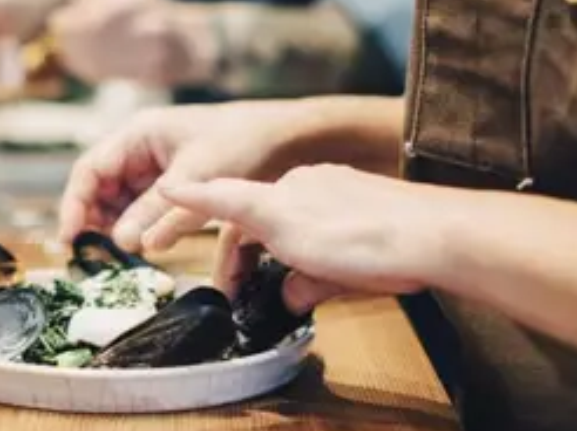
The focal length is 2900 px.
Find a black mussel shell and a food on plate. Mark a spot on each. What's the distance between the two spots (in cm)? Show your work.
Black mussel shell: pixel (177, 336), depth ≈ 133.4 cm
Food on plate: pixel (94, 308), depth ≈ 138.5 cm
Difference in the image plane ≈ 3.7 cm
Depth difference = 138.5 - 133.4 = 5.1 cm
Distance = sqrt(difference in the image plane^2 + depth difference^2) = sqrt(3.7^2 + 5.1^2) = 6.3 cm
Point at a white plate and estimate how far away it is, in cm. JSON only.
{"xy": [102, 382], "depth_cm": 132.2}
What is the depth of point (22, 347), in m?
1.36
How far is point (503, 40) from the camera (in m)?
1.42
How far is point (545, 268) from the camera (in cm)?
122.7
